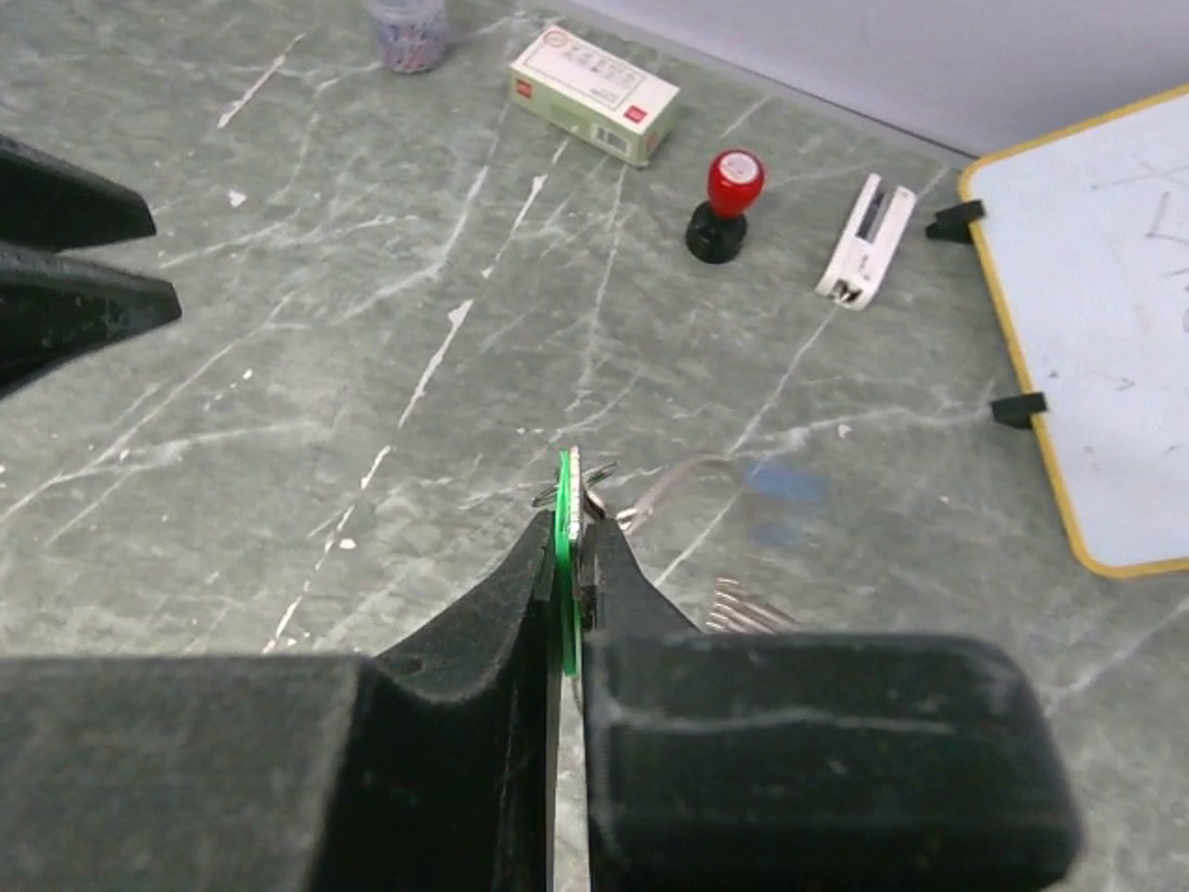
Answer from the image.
### I need the width of the white stapler near 877,222.
A. 2.4 centimeters
B. 1.5 centimeters
C. 3.8 centimeters
C

### I need the width of the pale green box near 604,101.
A. 8.6 centimeters
B. 4.3 centimeters
C. 6.1 centimeters
C

### Work out how long the pale green box near 604,101 is.
A. 11.7 centimeters
B. 20.6 centimeters
C. 36.1 centimeters
A

